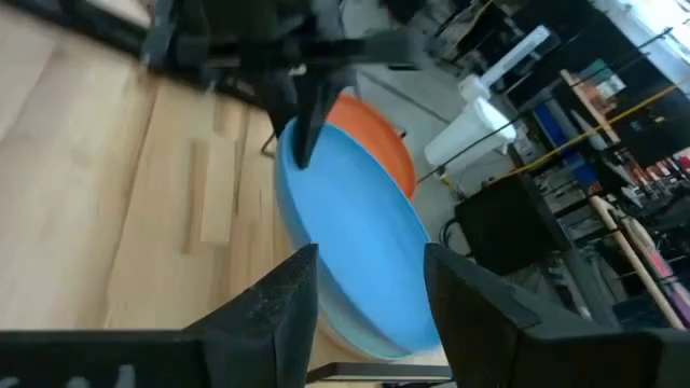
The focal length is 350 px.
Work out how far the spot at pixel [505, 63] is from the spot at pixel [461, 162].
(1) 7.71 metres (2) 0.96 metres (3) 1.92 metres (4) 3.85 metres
3
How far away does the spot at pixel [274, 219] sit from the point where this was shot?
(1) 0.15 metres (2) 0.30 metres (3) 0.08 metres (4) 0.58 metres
4
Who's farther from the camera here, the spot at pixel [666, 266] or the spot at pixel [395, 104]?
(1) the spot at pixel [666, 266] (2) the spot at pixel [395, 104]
2
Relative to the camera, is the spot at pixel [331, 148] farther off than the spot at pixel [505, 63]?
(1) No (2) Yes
1
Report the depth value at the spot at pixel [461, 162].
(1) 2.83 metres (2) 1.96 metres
1
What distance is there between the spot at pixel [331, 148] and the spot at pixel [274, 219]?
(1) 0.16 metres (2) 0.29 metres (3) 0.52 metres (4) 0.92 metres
2
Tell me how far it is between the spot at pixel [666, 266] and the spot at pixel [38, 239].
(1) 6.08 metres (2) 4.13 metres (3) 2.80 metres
3
